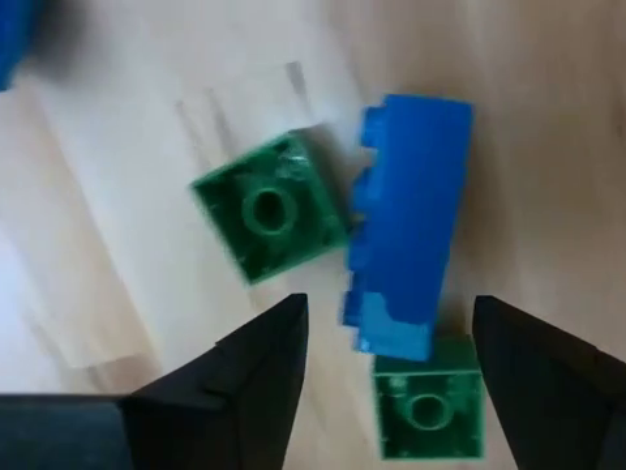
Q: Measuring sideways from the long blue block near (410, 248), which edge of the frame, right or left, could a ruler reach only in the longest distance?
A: left
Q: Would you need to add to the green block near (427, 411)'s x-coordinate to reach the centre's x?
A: no
